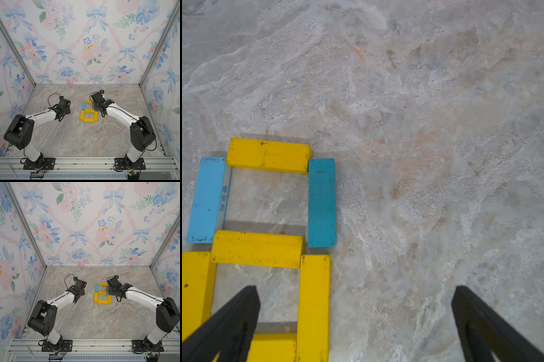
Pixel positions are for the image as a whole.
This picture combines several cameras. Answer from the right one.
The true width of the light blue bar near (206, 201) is 29 millimeters.
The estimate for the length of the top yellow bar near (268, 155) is 91 millimeters.
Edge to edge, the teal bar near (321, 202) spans 30 millimeters.
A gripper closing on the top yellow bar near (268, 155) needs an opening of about 32 millimeters.
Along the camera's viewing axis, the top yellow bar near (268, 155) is 230 millimeters out.
